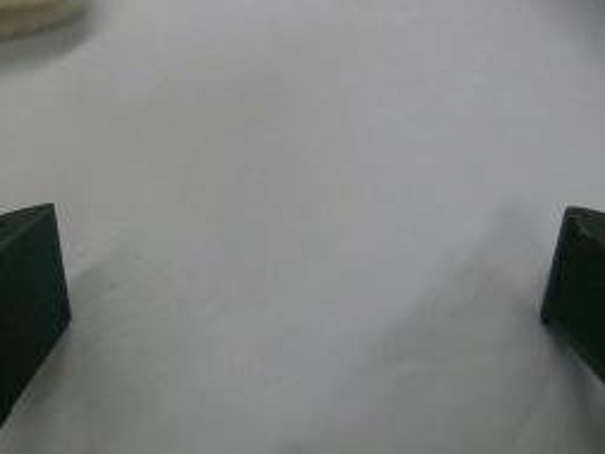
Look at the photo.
The estimated depth of point (x=453, y=390) from the camera is 9.5 cm.
Point (x=316, y=321) lies at roughly 10.0 cm from the camera.
A string stretched from point (x=453, y=390) to point (x=63, y=146) would measure 9.6 cm.
In this image, the depth of point (x=25, y=48) is roughly 12.6 cm.
Point (x=94, y=118) lies at roughly 11.8 cm from the camera.
Looking through the camera, point (x=594, y=347) is about 8.0 cm away.
Point (x=63, y=146) lies at roughly 11.4 cm from the camera.
Looking through the camera, point (x=417, y=287) is about 10.4 cm away.
